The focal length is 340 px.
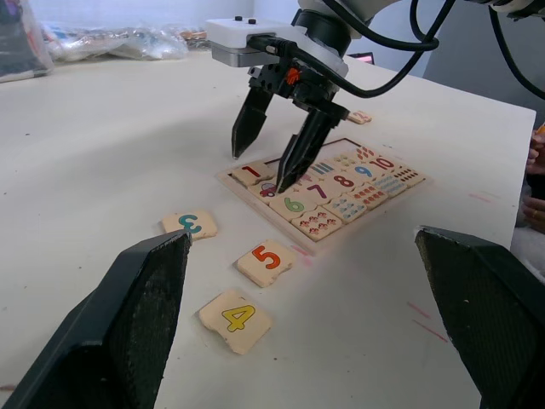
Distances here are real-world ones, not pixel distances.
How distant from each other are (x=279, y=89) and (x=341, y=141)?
17.0 centimetres

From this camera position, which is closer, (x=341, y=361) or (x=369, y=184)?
(x=341, y=361)

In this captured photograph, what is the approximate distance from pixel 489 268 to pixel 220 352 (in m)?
0.142

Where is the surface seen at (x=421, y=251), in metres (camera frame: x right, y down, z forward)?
(0.045, 0.015, 0.102)

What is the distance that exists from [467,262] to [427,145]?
413 millimetres

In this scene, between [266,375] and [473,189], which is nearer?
[266,375]

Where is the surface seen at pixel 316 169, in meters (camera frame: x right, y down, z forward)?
(0.045, -0.033, 0.341)

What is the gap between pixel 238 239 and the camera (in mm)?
247

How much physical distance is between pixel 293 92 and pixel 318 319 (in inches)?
6.58

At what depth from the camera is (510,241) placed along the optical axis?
295mm

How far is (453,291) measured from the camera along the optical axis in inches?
3.26

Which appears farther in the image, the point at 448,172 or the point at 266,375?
the point at 448,172

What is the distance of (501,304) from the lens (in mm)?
66

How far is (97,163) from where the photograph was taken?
0.302 m

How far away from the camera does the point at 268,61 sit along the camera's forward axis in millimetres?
248

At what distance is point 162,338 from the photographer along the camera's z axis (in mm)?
78

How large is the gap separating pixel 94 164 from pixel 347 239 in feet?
0.750

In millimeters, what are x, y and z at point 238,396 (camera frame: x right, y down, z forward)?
(-16, 91, 158)

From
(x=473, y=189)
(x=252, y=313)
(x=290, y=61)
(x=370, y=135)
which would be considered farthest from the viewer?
(x=370, y=135)

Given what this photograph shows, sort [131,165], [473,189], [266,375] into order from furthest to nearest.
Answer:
[473,189] > [131,165] > [266,375]

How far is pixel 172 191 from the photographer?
0.926ft

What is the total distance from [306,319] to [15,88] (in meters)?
0.456

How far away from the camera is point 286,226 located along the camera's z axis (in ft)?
0.864
